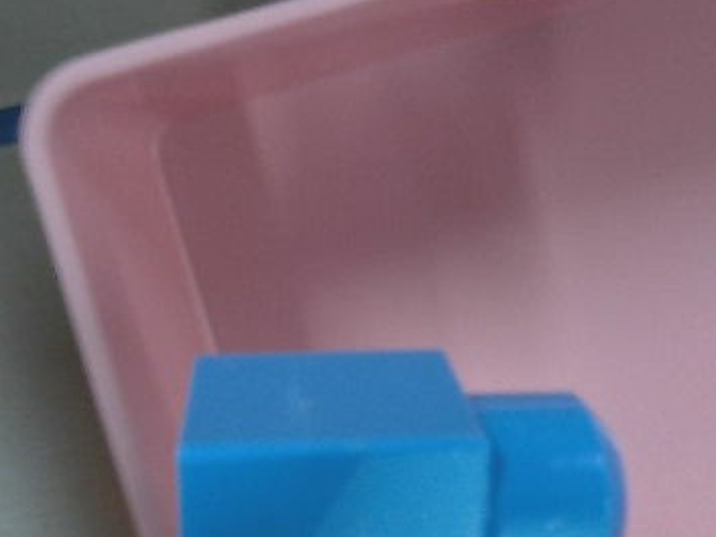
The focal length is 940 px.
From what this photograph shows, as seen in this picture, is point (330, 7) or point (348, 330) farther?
point (348, 330)

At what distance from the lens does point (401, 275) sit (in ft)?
0.904

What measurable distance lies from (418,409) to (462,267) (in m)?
0.154

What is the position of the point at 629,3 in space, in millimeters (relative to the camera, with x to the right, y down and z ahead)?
(78, -76, 272)

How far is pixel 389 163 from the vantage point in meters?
0.271

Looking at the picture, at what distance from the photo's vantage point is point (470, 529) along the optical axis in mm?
121

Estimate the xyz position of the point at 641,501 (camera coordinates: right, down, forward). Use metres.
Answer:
(0.087, 0.071, 0.293)

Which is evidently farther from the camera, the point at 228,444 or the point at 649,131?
the point at 649,131

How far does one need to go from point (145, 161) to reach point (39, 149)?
0.093 metres

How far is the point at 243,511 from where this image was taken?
0.116 metres

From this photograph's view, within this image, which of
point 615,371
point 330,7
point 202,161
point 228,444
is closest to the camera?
point 228,444

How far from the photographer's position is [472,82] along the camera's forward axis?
0.270 metres

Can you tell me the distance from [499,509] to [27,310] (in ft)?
0.600

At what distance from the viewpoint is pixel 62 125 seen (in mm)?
175

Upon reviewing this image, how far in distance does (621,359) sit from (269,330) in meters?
0.106

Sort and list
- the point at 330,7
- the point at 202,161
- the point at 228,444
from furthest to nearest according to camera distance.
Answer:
the point at 202,161, the point at 330,7, the point at 228,444

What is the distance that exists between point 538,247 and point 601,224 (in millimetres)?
20

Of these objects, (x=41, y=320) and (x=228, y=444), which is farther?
(x=41, y=320)

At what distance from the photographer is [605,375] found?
0.938 ft

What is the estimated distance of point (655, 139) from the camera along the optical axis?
27.8 cm

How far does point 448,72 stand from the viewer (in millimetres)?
269

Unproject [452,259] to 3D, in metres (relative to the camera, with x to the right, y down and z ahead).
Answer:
(0.028, -0.003, 0.276)

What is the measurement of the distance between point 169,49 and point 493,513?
96 millimetres
